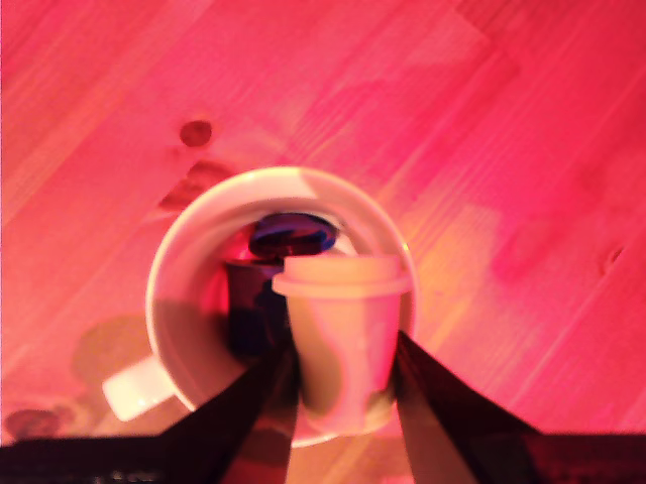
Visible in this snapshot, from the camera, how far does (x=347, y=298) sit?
10.1 cm

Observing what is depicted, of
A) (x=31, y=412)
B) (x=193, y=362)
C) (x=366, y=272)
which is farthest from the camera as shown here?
(x=31, y=412)

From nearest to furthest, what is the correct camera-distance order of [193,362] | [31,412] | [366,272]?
1. [366,272]
2. [193,362]
3. [31,412]

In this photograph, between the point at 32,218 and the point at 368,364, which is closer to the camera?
the point at 368,364

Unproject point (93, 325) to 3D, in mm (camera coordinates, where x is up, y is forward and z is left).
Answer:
(-37, 208, 103)

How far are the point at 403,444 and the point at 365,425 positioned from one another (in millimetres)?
114

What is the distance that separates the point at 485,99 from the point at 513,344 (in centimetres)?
11.9

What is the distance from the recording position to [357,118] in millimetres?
222

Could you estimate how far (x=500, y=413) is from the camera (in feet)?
0.280

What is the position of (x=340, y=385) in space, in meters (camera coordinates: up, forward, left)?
(-0.034, 0.108, -0.004)

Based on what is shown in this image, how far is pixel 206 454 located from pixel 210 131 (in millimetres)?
177

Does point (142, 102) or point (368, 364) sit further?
point (142, 102)

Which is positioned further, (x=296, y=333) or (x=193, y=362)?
(x=193, y=362)

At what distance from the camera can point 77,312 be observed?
208 mm

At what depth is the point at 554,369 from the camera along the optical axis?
0.707 feet

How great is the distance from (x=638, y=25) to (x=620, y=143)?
0.211 ft

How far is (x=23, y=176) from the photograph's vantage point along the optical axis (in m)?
0.212

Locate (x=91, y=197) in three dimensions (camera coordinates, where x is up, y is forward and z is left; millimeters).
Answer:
(21, 213, 106)

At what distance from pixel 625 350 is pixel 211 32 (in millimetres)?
249

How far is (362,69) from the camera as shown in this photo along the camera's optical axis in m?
0.224

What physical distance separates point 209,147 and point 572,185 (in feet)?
0.576

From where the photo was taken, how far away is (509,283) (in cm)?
21.8

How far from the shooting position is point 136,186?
214 mm
